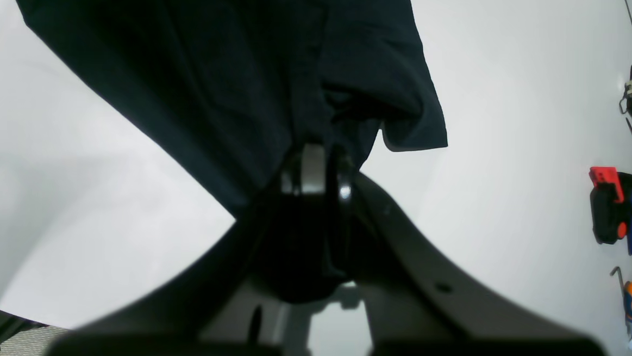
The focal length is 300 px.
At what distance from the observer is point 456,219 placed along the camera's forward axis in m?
0.347

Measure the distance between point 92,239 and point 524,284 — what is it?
1.567 feet

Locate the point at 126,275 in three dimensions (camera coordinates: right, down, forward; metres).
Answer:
(-0.150, 0.077, 0.238)

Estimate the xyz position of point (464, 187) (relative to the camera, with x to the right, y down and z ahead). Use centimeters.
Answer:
(17.7, 1.1, 35.1)

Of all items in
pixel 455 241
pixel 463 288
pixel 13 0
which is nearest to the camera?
pixel 463 288

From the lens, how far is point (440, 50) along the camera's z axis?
1.078 ft

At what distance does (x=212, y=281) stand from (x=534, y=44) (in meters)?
0.481

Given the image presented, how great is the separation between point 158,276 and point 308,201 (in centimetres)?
21.0

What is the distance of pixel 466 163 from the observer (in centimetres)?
35.1

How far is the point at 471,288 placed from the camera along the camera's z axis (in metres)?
0.057

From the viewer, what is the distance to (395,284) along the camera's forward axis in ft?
0.214

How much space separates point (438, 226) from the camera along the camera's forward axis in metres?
0.339

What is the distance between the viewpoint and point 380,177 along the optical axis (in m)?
0.307

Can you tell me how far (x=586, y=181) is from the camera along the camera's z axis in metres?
0.419

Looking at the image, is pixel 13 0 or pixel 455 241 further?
pixel 455 241

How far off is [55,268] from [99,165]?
0.267 ft

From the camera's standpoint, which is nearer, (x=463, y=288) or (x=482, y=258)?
(x=463, y=288)

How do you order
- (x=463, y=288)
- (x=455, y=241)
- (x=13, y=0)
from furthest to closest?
(x=455, y=241) → (x=13, y=0) → (x=463, y=288)

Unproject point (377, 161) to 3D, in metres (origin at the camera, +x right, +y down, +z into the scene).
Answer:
(0.062, -0.017, 0.300)

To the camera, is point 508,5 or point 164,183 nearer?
point 164,183

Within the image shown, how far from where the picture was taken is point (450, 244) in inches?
13.53

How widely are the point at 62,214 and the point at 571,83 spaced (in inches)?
23.41

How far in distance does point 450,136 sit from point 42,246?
0.388 m
